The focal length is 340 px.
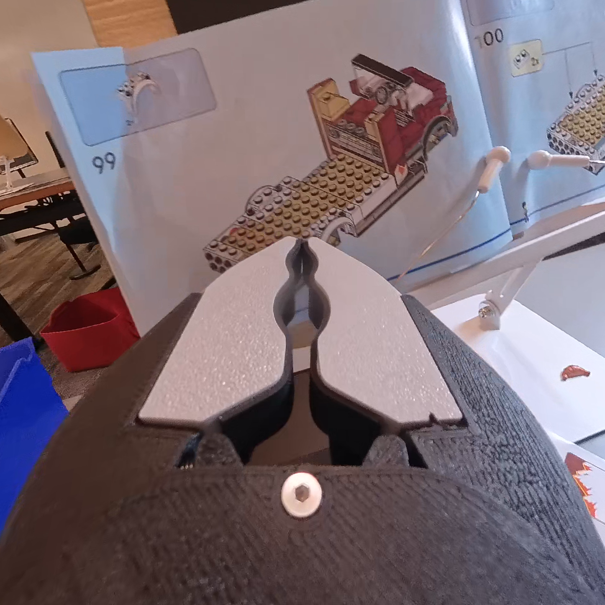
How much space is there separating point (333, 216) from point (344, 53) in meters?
0.07

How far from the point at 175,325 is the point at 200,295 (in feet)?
0.04

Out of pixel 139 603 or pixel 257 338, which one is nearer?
pixel 139 603

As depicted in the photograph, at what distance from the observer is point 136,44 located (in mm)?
125

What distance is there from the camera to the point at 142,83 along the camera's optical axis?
0.12 metres

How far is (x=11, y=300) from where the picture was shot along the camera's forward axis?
271.6 centimetres

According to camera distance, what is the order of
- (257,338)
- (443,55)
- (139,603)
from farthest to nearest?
(443,55) → (257,338) → (139,603)

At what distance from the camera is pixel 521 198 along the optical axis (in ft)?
0.56

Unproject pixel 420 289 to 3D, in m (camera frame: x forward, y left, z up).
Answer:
(0.161, -0.057, 0.008)

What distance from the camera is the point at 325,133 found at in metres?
0.14

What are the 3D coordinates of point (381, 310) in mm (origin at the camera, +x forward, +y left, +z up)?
(91, -21, -1)

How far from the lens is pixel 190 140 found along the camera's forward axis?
127mm

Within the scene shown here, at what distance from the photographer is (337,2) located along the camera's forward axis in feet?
0.41

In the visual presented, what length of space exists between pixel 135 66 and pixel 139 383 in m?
0.12

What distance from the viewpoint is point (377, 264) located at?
0.15 meters

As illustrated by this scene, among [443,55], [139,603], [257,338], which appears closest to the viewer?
[139,603]

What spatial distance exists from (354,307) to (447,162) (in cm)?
10.0

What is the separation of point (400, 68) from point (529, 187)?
3.79 inches

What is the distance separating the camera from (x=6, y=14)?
2975 millimetres

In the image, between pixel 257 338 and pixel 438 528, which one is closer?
pixel 438 528

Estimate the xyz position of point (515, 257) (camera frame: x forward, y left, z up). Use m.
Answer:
(0.169, -0.109, 0.024)

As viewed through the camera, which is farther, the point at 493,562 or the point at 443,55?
the point at 443,55

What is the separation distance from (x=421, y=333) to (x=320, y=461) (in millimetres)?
228
